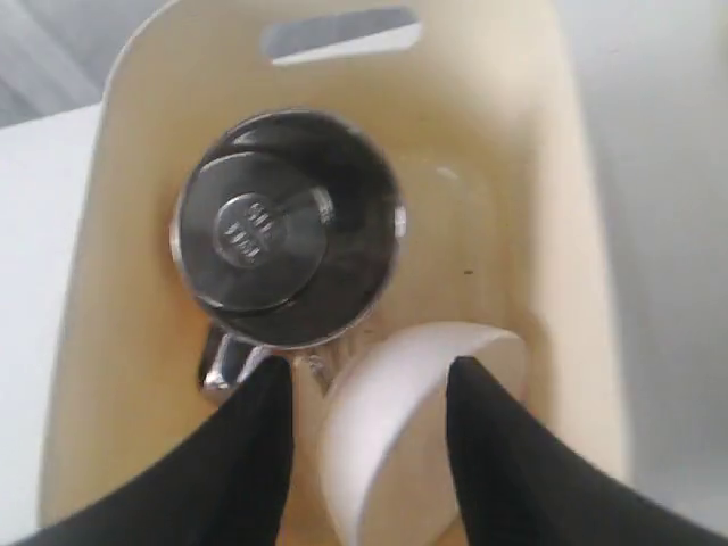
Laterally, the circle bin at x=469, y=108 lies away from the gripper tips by 2.2 inches to the right.
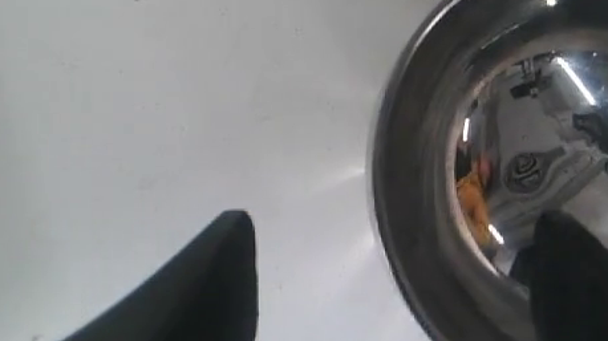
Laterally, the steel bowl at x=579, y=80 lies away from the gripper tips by 2.1 inches to the right.
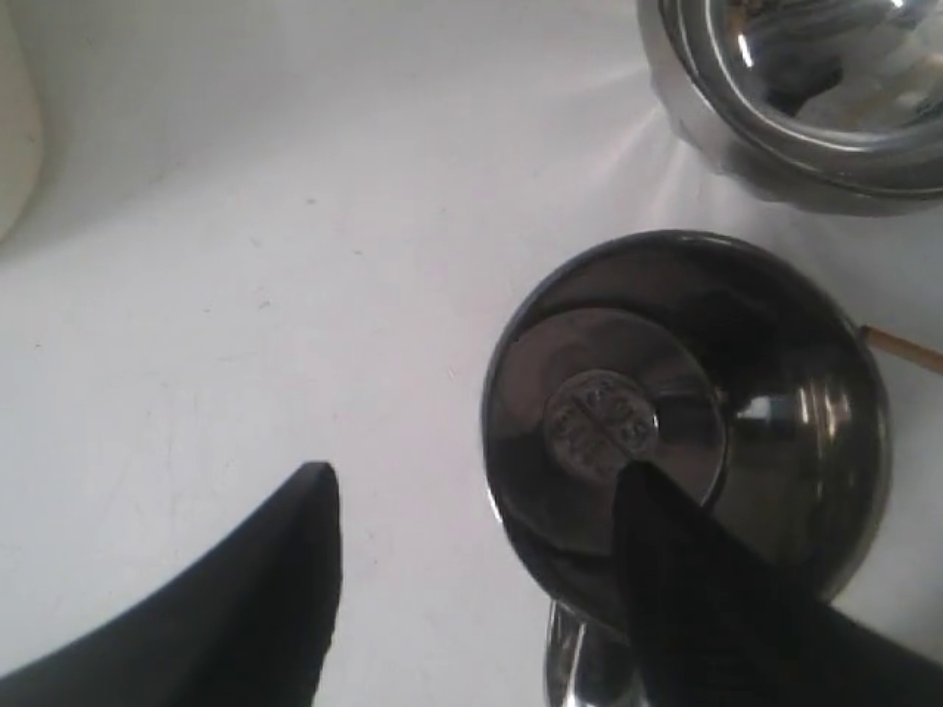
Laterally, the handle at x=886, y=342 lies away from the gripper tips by 5.1 inches to the right.
